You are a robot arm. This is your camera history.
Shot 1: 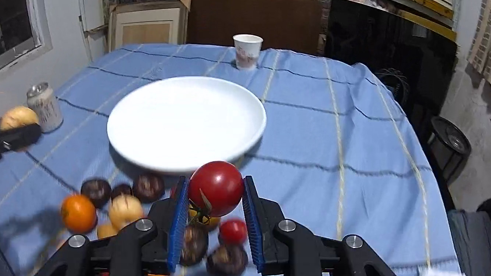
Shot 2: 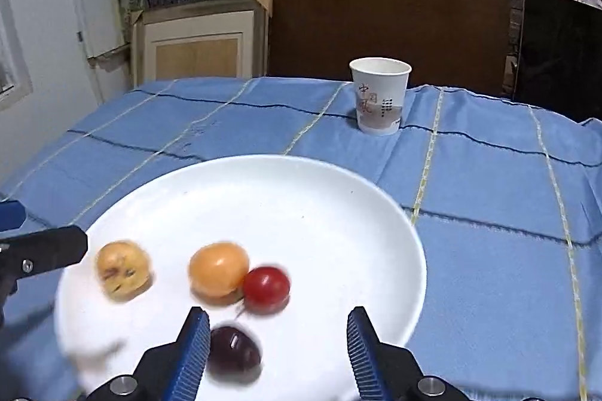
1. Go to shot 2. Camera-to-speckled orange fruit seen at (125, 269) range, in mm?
Approximately 238 mm
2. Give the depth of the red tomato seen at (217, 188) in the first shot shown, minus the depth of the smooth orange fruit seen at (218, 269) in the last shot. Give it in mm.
-127 mm
